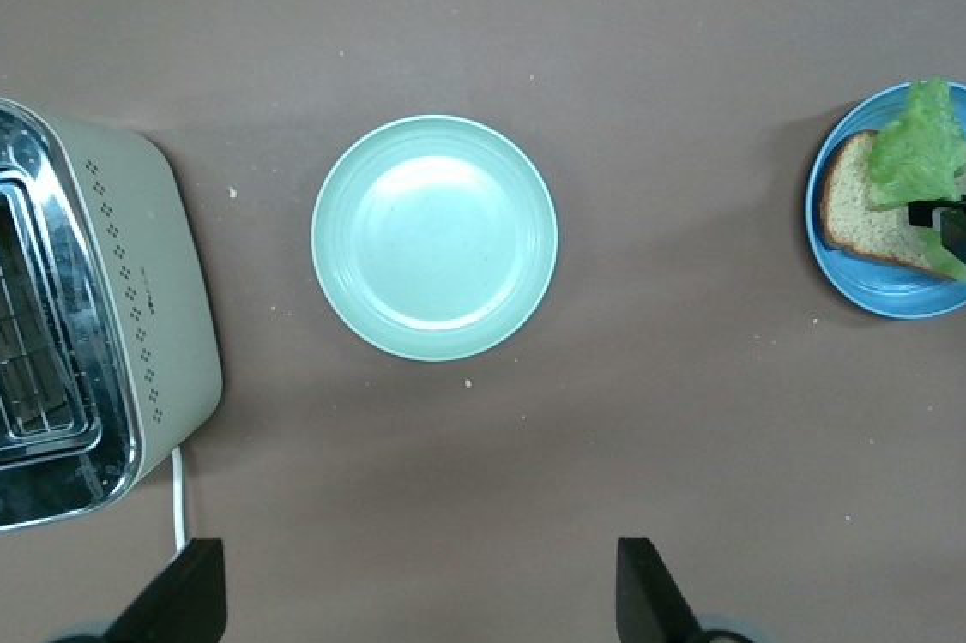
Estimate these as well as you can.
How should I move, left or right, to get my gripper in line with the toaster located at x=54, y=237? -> Looks like left.
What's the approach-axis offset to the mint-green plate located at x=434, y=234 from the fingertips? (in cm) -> 40 cm forward.
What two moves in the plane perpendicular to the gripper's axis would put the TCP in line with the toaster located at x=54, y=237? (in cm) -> Shift 22 cm left and 8 cm up.
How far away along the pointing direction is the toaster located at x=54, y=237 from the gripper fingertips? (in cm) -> 21 cm.
